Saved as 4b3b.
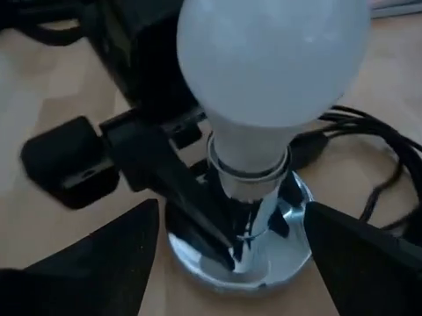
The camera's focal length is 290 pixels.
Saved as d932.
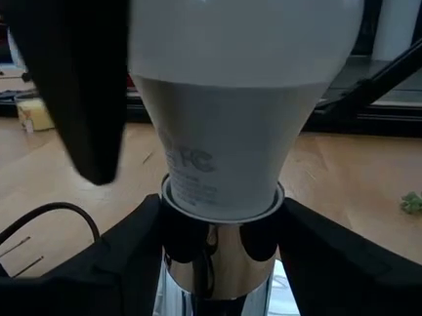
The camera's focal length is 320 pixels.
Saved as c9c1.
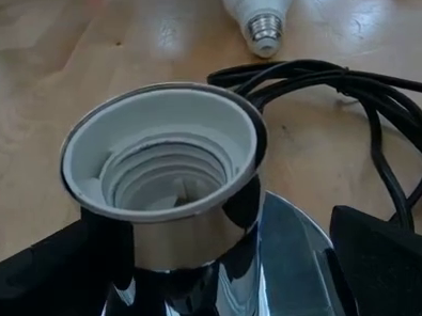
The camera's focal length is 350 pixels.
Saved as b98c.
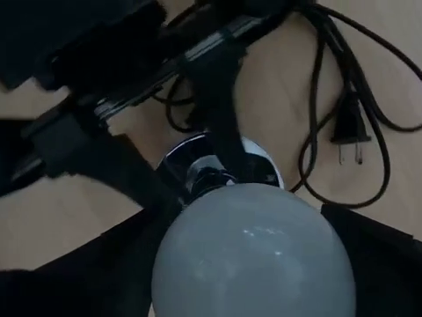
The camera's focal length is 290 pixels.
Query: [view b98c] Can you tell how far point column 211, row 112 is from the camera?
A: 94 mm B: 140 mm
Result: B
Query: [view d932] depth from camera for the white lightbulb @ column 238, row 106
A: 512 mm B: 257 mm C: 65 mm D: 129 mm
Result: C
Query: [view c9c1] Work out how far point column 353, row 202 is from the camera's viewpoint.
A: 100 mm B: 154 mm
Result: B
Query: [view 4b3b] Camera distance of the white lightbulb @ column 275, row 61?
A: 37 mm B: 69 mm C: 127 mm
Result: B
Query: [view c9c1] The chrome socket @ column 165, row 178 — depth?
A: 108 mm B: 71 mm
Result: A
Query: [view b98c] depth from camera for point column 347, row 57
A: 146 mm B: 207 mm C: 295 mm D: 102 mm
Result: B
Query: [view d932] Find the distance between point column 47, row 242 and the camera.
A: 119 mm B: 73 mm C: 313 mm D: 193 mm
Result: D
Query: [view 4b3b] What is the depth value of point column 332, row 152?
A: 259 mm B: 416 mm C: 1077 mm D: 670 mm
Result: A
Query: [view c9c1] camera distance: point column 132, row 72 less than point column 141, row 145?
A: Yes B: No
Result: B
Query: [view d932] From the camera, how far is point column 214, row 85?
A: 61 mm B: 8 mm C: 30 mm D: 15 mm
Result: A
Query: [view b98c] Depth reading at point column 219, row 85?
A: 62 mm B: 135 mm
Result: B
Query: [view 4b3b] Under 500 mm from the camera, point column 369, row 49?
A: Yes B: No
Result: A
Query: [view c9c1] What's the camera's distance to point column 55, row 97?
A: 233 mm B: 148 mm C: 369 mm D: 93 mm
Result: A
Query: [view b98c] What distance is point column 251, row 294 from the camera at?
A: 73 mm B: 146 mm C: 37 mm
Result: A
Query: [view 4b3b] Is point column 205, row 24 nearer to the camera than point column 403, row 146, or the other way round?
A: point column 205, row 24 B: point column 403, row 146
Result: A
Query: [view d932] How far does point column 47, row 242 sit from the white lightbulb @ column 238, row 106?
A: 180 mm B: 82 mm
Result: A
